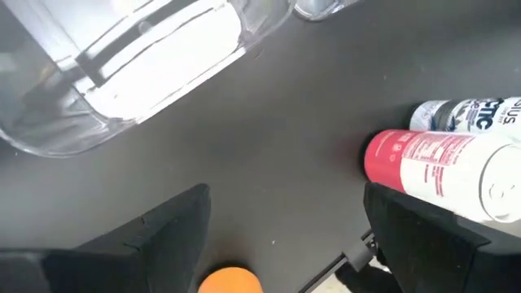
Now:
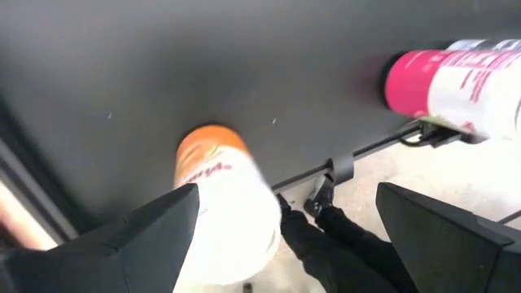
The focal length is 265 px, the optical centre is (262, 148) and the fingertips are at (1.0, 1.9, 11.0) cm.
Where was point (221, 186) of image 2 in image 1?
out of view
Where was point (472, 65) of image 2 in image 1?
[426, 159]
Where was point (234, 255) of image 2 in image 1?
out of view
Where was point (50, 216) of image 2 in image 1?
out of view
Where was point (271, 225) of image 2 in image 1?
out of view
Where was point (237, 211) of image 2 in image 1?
out of view
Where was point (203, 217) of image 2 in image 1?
out of view
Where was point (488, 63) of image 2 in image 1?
[439, 156]
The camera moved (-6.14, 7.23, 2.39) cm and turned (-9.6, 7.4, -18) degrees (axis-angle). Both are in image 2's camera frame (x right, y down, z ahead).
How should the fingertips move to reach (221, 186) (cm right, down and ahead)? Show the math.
Match in image 1: out of view, so can't triangulate
Depth: about 16.4 cm
Right of the camera = (x - centre x) * depth / focal length = (221 - 262) * 16.4 / 265 = -2.5 cm
Down from the camera = (y - centre y) * depth / focal length = (186 - 148) * 16.4 / 265 = 2.4 cm
Offset = (right, down, depth) - fingertips = (-2.5, 2.4, 16.4) - (1.0, 1.9, 11.0) = (-3.5, 0.5, 5.4) cm
Is that point where the fingertips would close? no
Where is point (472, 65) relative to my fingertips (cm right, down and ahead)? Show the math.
Match in image 1: (426, 159)
Lens distortion: small
With the camera's turn undone = (426, 159) rotated by (9.6, -7.4, 18) degrees = (378, 157)
Parallax in x = 378 - 472 = -94 px
Pixels from centre = 378 - 262 = 116 px
Depth = (focal length * move right - pixels from centre * move ahead) / parallax = (265 * (-6.14) - 116 * 2.39) / (-94) = (-1627.1 - 277.24) / (-94) = -1904.34 / (-94) = 20.3 cm
Right of the camera: about 16.3 cm
Down from the camera: about -6.5 cm
Offset = (right, down, depth) - fingertips = (16.3, -6.5, 20.3) - (1.0, 1.9, 11.0) = (15.3, -8.4, 9.3) cm
Is that point where the fingertips would close? no
